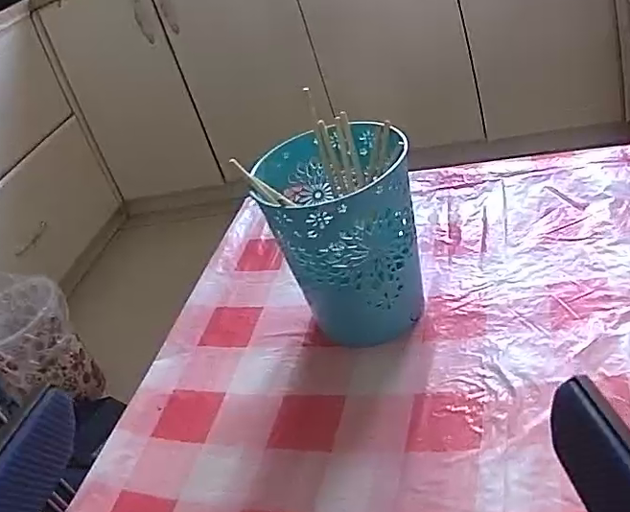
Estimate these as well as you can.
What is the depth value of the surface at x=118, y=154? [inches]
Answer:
67.5 inches
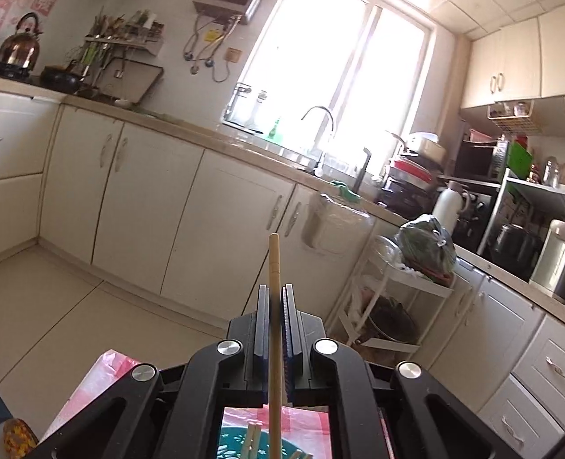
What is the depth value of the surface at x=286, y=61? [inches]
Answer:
57.4 inches
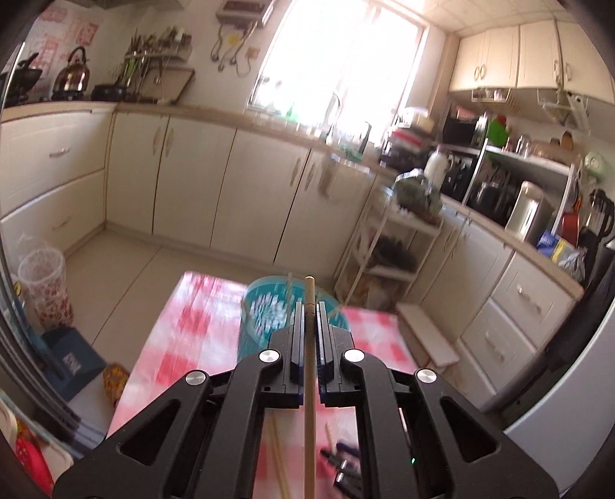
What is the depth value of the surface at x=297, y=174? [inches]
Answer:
44.4 inches
